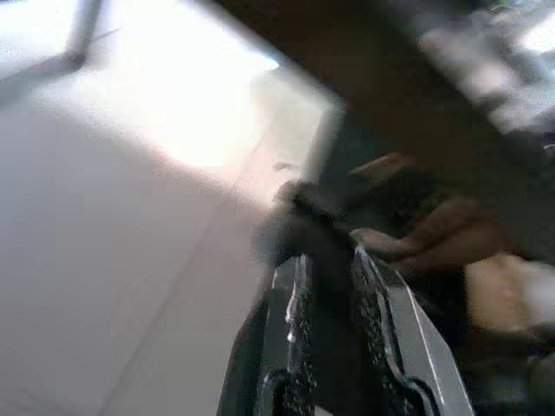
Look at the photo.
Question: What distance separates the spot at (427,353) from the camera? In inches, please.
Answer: 2.7 in.

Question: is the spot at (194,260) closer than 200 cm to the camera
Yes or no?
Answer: Yes.

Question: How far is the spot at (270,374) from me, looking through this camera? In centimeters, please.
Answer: 6.8 cm.

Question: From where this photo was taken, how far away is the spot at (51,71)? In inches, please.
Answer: 35.0 in.

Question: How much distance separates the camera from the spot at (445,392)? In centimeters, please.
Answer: 6.3 cm.

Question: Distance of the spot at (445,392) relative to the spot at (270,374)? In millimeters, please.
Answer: 32 mm.

